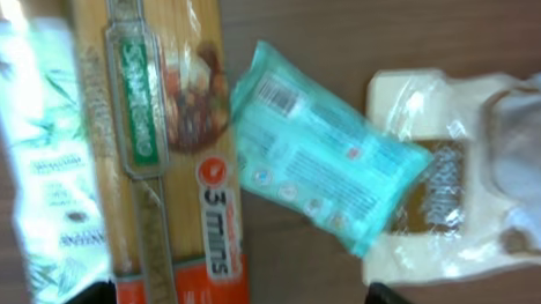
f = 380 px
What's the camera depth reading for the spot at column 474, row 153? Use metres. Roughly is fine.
0.26 m
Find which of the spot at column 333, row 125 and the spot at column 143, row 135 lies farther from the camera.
the spot at column 333, row 125
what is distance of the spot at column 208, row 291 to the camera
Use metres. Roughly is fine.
0.21 m
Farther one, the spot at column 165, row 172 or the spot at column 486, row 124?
the spot at column 486, row 124
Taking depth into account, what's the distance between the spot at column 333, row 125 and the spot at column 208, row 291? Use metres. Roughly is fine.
0.12 m
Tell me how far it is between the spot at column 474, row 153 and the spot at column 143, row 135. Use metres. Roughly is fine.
0.22 m
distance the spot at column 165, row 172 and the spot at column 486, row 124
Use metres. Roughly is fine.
0.21 m
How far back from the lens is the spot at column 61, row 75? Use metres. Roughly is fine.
0.18 m
